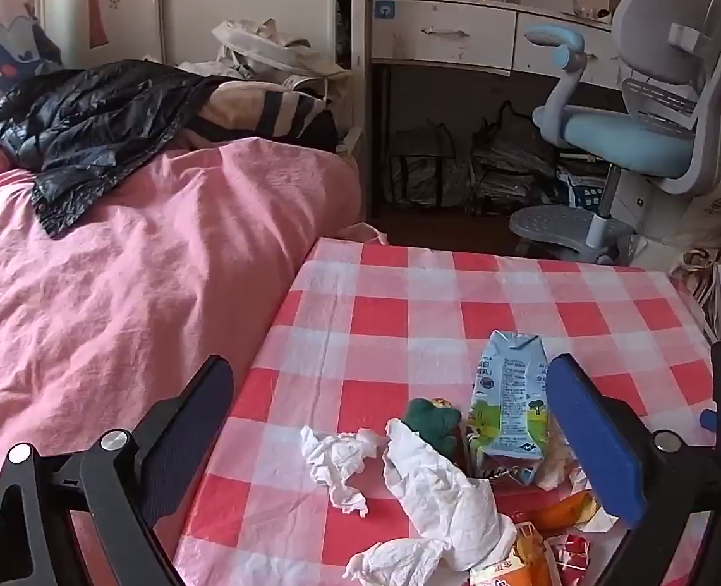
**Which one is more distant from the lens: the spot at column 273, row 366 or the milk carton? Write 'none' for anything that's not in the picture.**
The spot at column 273, row 366.

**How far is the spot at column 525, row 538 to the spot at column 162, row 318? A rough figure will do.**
Approx. 327 millimeters.

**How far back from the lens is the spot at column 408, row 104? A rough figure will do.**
Approx. 1482 millimeters.

